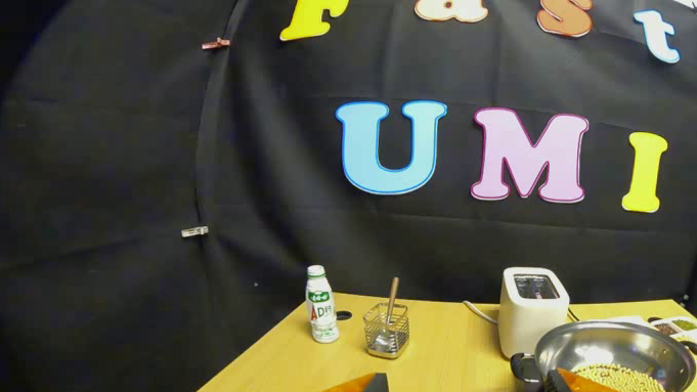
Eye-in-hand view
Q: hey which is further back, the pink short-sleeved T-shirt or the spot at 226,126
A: No pink short-sleeved T-shirt in view
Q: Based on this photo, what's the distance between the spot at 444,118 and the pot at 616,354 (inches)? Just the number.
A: 32.7
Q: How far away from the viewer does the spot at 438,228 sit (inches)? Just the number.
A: 37.2
